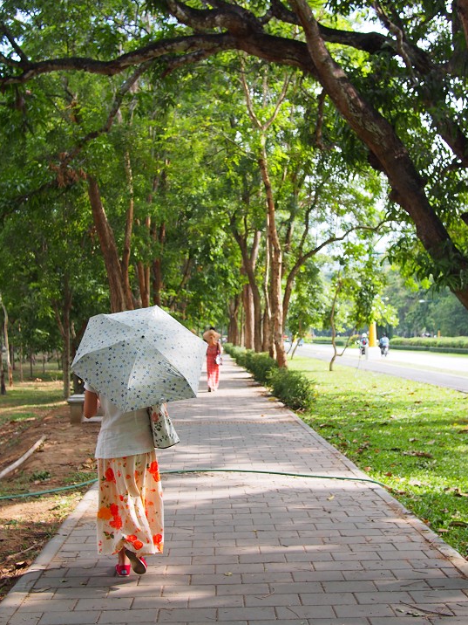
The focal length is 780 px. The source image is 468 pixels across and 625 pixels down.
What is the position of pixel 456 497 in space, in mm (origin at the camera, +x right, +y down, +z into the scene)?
(2169, 1799, 7633)

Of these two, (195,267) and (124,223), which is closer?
(124,223)

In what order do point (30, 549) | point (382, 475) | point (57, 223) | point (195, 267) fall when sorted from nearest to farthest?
1. point (30, 549)
2. point (382, 475)
3. point (57, 223)
4. point (195, 267)

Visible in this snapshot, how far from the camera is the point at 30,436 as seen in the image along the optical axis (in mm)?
14495

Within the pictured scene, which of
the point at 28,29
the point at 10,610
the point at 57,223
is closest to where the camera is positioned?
the point at 10,610

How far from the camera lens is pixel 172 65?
1056cm

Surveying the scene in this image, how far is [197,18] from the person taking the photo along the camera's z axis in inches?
380

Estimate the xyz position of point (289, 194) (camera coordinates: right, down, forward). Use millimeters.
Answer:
(1760, -3727, 24577)

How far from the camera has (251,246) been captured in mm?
35858

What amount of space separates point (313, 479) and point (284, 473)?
37 centimetres

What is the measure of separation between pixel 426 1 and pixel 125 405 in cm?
807

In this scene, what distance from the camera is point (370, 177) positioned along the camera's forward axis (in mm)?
20823

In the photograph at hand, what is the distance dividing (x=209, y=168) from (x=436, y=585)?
19.7 meters

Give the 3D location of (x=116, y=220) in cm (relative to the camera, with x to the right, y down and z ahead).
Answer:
(-332, -259, 2193)

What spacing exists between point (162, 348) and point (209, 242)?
2186cm

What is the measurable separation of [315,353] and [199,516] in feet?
206

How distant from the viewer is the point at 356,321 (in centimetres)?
3061

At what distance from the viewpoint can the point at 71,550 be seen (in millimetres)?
5897

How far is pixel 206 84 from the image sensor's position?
17.9 metres

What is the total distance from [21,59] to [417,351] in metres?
62.6

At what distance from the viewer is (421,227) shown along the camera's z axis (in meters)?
9.06

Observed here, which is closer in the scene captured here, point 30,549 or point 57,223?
point 30,549

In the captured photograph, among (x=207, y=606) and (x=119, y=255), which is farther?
(x=119, y=255)
